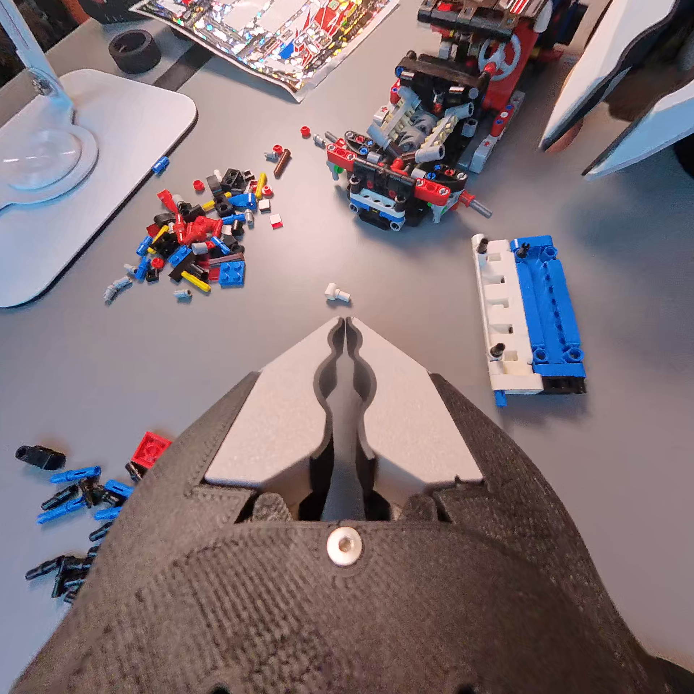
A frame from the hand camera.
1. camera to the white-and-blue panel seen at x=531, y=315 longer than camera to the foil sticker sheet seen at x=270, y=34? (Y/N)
N
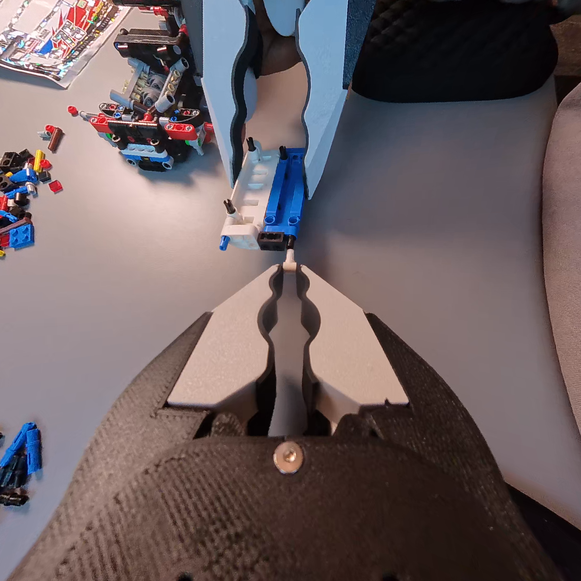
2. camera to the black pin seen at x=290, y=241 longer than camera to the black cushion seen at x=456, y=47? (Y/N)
N
